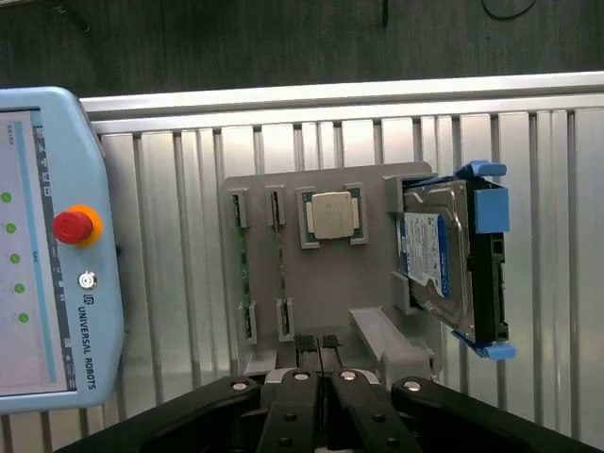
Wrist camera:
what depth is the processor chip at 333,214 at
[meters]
Roughly 0.354 meters.
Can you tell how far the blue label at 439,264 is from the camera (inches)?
Its depth is about 10.5 inches.
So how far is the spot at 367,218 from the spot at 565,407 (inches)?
About 11.7 inches, straight-line.
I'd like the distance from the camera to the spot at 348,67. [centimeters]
The camera is 122.1 centimeters from the spot at 348,67.
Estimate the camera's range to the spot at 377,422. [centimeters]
It's about 8.4 centimeters away.
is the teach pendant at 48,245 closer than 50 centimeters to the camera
Yes.
